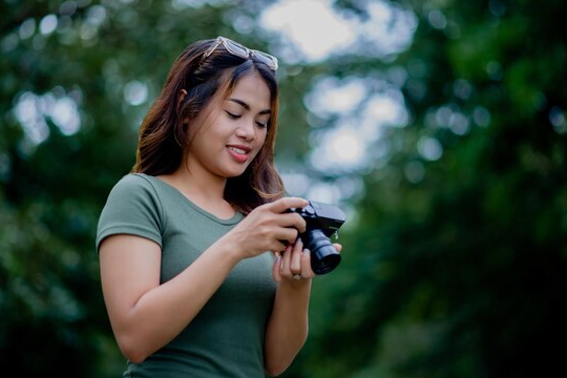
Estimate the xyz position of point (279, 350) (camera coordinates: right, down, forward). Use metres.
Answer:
(-0.01, 0.44, 2.56)

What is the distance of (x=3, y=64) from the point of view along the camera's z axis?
26.1ft

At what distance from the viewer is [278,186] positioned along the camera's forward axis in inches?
113

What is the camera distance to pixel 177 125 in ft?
8.57

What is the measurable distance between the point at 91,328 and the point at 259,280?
1466 cm

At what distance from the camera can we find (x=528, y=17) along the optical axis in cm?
1051

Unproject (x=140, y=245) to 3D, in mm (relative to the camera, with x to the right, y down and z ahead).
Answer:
(-360, 141, 2331)

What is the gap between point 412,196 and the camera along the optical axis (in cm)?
1614

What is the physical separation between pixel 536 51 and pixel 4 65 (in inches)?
228

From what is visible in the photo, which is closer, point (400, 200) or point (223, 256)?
point (223, 256)

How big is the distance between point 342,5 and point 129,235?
11161 mm

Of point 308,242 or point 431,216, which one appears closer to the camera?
point 308,242

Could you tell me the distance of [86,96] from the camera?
30.9ft

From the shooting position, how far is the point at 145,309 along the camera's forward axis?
2229 mm

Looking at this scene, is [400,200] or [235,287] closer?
[235,287]

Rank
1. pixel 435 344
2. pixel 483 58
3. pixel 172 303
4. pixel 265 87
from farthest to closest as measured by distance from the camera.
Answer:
pixel 435 344, pixel 483 58, pixel 265 87, pixel 172 303

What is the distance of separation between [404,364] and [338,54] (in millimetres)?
5225

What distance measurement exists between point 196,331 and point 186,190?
422mm

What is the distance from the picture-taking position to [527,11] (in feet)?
34.5

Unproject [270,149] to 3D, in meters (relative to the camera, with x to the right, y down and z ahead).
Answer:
(-0.04, -0.12, 2.82)

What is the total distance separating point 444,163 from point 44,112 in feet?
24.8

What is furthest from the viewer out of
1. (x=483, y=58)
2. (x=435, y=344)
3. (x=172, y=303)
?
(x=435, y=344)

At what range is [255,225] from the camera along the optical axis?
229cm
